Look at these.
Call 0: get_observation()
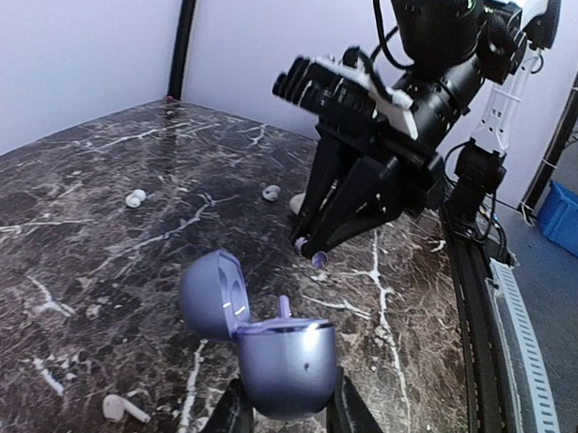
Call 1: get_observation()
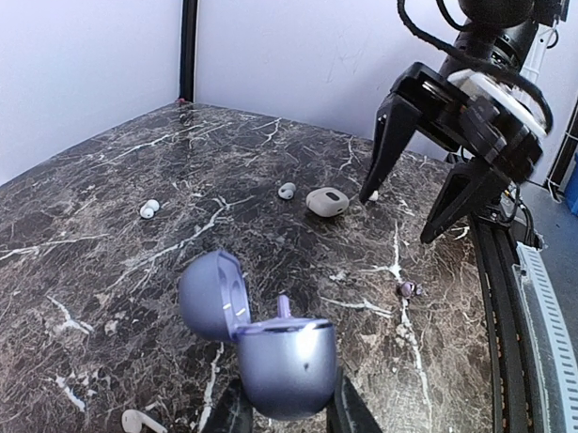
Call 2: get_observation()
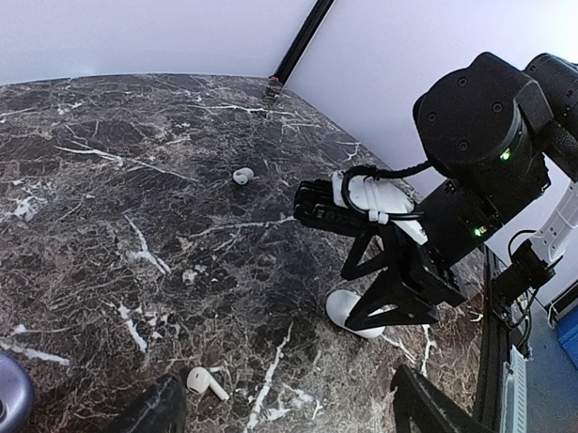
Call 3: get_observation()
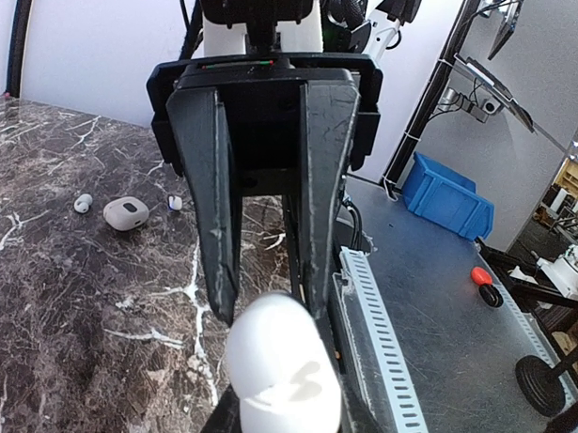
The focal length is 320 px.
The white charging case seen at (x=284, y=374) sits 6.6 cm from the camera.
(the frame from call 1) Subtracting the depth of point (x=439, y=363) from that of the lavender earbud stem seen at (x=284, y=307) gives -13.0 cm.
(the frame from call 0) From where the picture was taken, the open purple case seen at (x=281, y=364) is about 7.2 cm away.
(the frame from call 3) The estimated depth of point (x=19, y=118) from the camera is 46.2 cm.
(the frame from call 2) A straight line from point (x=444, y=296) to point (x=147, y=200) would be 27.6 cm long.
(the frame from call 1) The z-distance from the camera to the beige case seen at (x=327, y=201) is 40.2 cm.
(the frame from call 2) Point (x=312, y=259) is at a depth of 35.5 cm.
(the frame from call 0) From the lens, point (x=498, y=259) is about 45.8 cm away.
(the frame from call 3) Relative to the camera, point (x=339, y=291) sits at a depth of 38.7 cm.
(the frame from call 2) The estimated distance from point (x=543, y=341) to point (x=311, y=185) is 69.0 cm.
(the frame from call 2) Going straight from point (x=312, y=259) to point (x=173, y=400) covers 28.1 cm.
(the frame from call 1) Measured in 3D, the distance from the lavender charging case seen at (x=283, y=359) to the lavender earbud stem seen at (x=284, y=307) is 3.9 cm.
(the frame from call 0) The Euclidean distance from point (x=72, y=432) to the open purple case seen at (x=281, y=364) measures 18.3 cm.
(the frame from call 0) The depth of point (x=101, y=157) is 44.0 cm.
